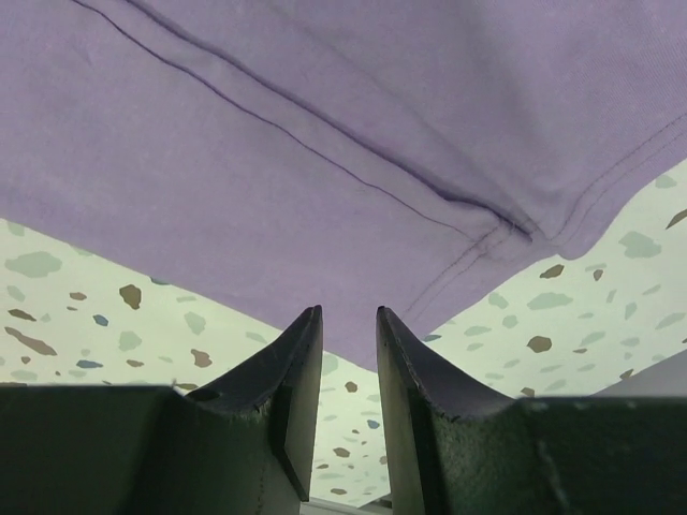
The point at (414, 393) is at a depth of seven centimetres.
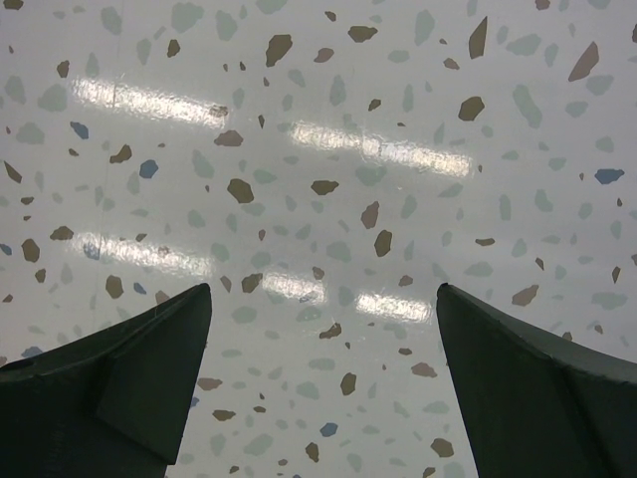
The point at (265, 249) is at a depth of thirty centimetres.
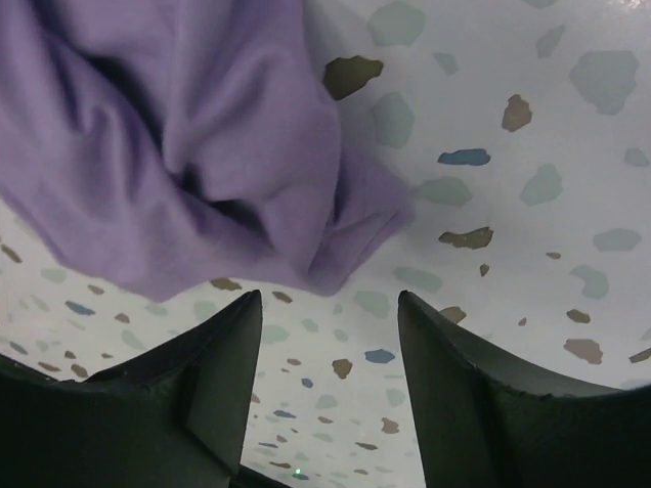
The point at (61, 157) is at a depth of twelve centimetres.
